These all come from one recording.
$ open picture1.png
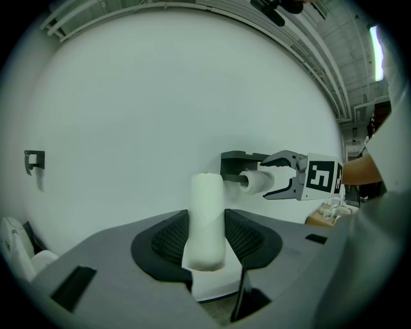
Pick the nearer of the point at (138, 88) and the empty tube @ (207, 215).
The closer one is the empty tube @ (207, 215).
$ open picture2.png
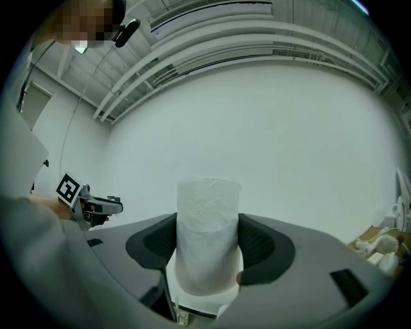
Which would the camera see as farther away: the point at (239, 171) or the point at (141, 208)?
That would be the point at (141, 208).
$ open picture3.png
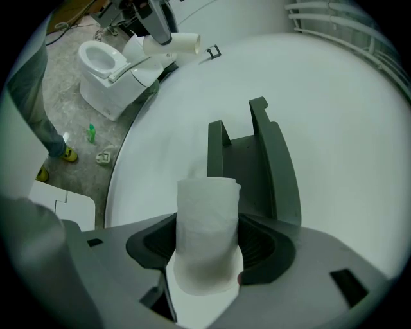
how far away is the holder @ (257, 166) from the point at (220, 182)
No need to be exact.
About 118 millimeters.
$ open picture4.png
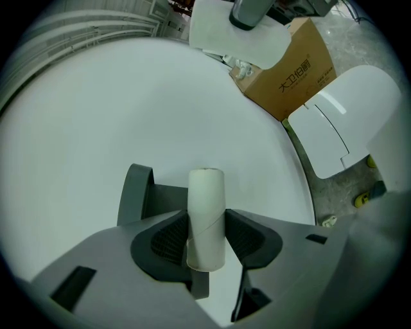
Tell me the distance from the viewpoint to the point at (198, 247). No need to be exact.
Approximately 83 millimeters.
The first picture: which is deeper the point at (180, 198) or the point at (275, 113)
My answer is the point at (275, 113).
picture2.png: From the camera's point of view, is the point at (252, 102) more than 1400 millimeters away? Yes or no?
No
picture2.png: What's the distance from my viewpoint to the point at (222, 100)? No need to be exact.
Around 744 millimeters.
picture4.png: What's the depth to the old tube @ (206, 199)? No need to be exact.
The depth is 95 millimeters.
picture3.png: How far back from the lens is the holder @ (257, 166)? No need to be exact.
About 166 millimeters.
